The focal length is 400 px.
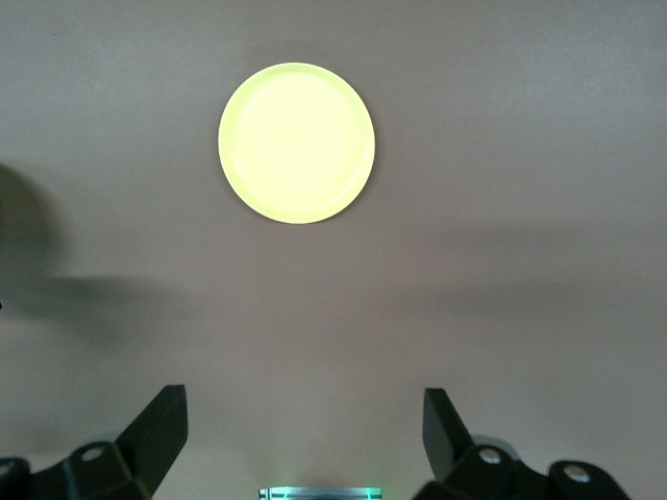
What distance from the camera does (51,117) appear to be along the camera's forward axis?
48.8 cm

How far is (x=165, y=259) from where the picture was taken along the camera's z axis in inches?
20.82

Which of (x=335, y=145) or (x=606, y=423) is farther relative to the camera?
(x=606, y=423)

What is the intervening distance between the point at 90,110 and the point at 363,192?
0.347 metres

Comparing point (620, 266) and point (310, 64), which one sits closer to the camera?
point (310, 64)

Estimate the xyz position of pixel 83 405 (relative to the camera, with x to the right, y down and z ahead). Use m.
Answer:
(-0.366, 0.224, 0.579)

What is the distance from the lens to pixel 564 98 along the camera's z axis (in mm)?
476

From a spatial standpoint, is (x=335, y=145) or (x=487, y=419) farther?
(x=487, y=419)

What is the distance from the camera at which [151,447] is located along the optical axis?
0.121 metres

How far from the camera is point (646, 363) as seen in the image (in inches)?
21.66

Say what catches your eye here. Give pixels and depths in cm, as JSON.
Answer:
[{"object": "yellow plate", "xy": [296, 142], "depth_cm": 48.9}]

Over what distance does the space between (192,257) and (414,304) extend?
0.982 ft

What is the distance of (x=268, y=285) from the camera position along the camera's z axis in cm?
53.5

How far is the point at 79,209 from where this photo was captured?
0.515 metres

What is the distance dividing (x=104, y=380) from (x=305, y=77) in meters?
0.498

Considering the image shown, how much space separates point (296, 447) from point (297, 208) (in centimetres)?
35.2

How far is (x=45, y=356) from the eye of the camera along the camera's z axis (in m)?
0.563

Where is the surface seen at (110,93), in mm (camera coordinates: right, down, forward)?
(-271, -191, 480)
